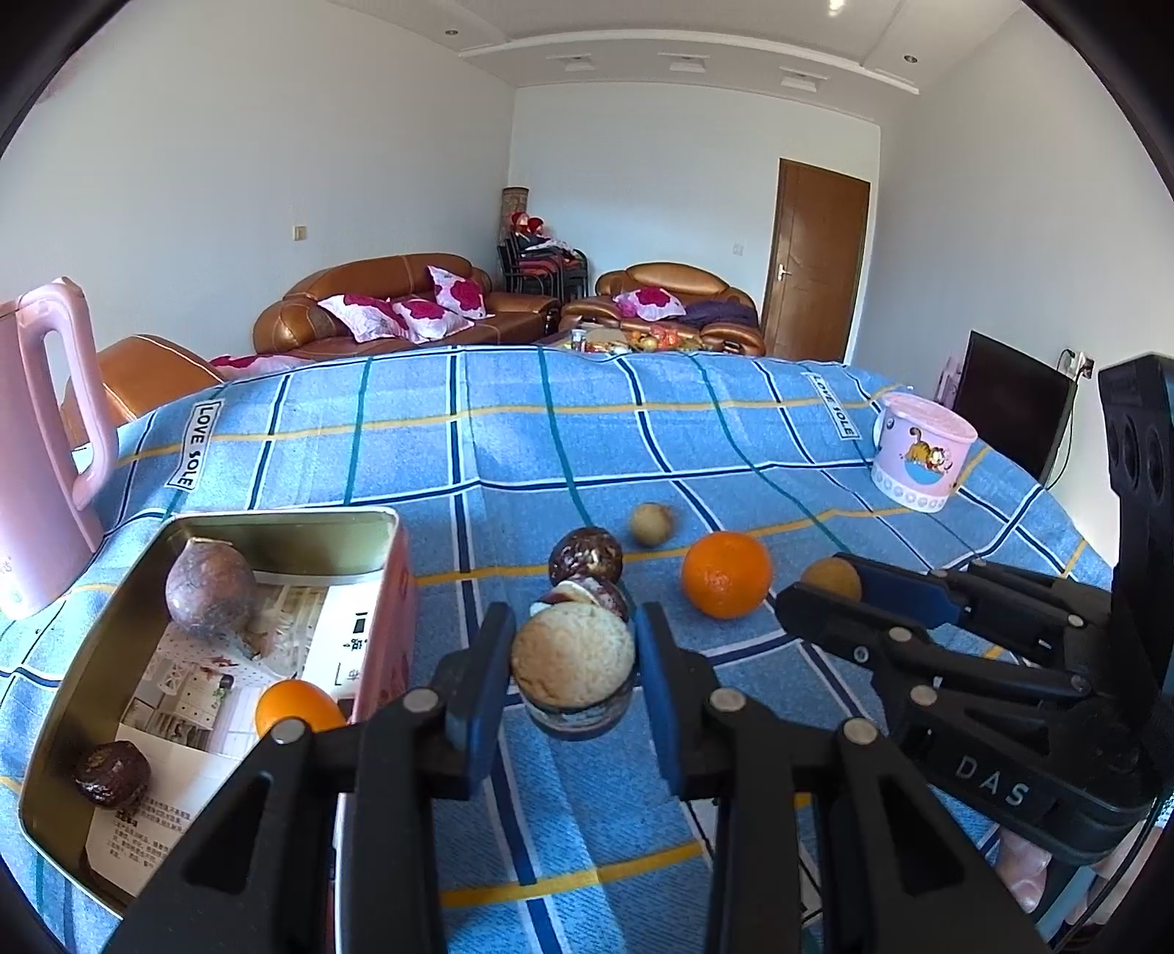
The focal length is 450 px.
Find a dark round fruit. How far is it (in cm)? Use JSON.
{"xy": [588, 551], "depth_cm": 20.6}
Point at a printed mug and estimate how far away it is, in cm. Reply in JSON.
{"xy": [923, 442], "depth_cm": 29.5}
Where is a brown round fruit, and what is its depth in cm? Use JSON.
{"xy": [833, 574], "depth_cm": 13.9}
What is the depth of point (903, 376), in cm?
270.9
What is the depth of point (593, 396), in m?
0.373
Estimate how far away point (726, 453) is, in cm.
36.6
